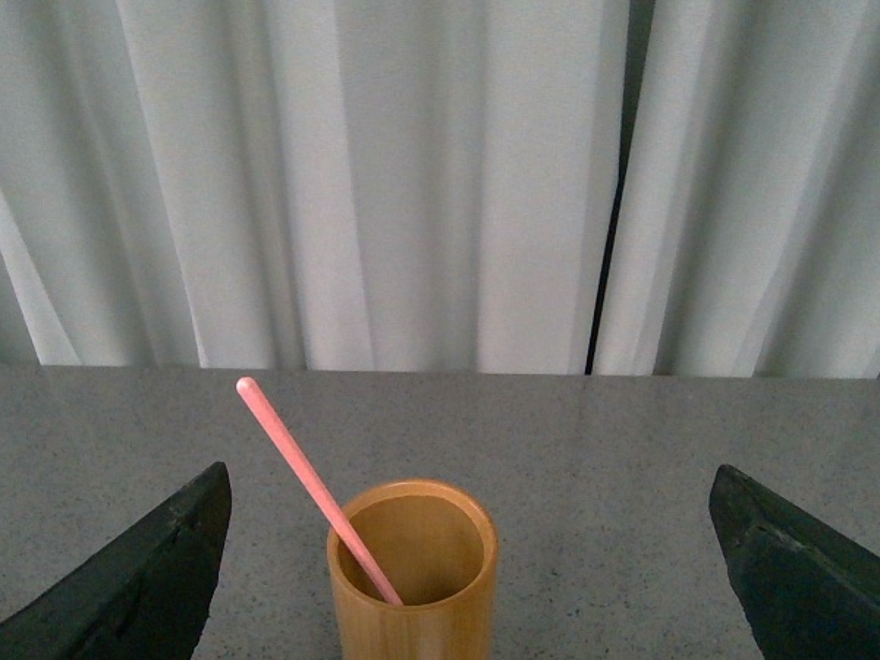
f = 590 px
Q: How much should the claw move across and up or down to aim at the holder @ (414, 591)? Don't use digits.
A: one centimetre to the left and twenty-three centimetres down
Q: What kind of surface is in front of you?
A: A grey speckled surface
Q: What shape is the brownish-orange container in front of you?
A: It is roughly cylindrical with a round open top.
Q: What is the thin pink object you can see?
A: A straight stick
